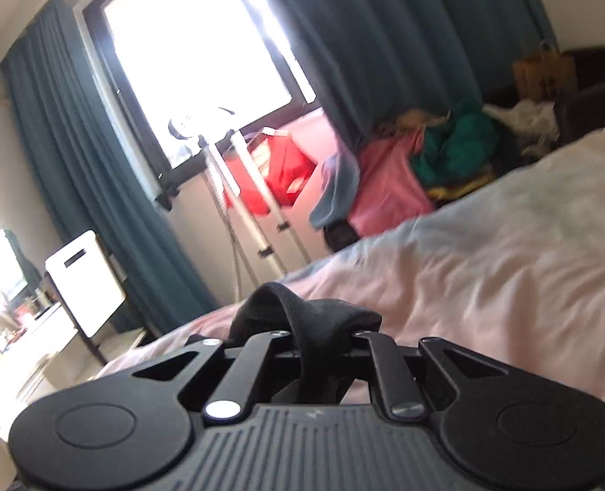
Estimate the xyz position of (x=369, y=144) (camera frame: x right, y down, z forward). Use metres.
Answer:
(0.255, -0.390, 1.158)

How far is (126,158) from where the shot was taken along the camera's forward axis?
4.642ft

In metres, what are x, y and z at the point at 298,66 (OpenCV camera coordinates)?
(-0.022, -0.701, 1.099)

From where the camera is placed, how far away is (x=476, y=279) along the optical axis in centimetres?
29.7

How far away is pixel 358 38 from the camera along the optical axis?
114.4cm

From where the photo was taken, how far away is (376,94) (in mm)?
1229

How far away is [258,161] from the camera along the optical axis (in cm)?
113.8

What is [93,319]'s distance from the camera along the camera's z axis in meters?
1.052

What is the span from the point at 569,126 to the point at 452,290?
79.6 centimetres

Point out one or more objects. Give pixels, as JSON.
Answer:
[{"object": "window", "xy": [193, 61]}, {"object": "black garment", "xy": [312, 316]}]

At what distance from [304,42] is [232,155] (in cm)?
54.5

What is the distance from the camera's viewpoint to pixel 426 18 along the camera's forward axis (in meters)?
1.082

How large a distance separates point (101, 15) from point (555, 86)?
8.161ft

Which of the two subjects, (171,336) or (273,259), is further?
(273,259)

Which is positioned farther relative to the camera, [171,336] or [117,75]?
[117,75]

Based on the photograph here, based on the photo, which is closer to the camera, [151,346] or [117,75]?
[151,346]

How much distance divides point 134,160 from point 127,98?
39.2cm

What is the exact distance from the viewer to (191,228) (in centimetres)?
159.9
